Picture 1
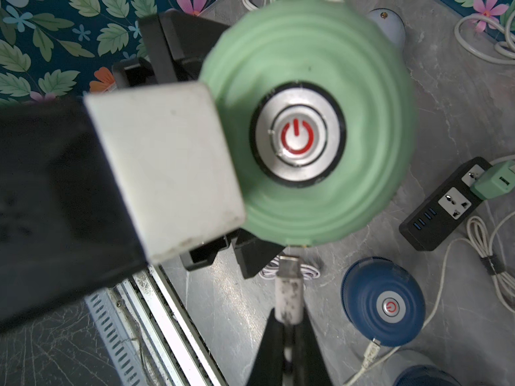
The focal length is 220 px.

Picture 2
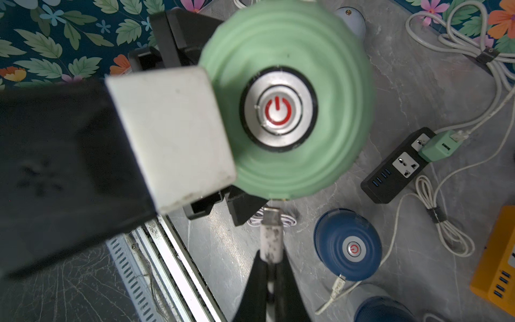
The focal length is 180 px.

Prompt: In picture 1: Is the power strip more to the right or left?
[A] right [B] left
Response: [A]

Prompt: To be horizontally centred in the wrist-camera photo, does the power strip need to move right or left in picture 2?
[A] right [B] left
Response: [B]

